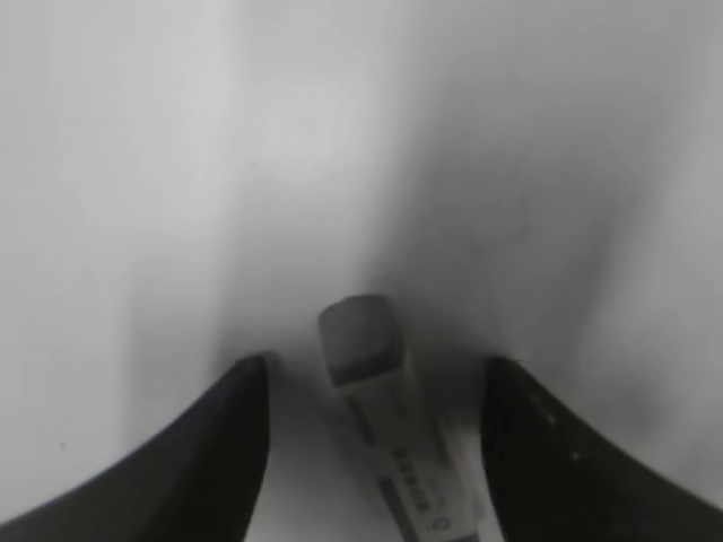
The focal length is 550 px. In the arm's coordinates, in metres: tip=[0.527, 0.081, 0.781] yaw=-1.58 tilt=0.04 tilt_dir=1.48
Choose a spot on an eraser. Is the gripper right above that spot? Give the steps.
Eraser: pixel (379, 395)
Where the gripper would land: (374, 415)
Error right in the picture: about 0.001 m
Error up in the picture: about 0.005 m
Picture right, in the arm's axes = (cos(yaw), sin(yaw)) = (cos(-1.58), sin(-1.58)) = (-0.009, -1.000)
Picture up, in the arm's axes = (-sin(yaw), cos(yaw)) = (1.000, -0.009)
Move = error right * picture right + error up * picture up = 0.001 * (-0.009, -1.000) + 0.005 * (1.000, -0.009) = (0.005, -0.001) m
Target = tip + move = (0.527, 0.081) + (0.005, -0.001) = (0.532, 0.080) m
Length of the move = sqrt(0.005^2 + (-0.001)^2) = 0.005 m
Lined up (within 0.02 m)? 0.005 < 0.02, so yes
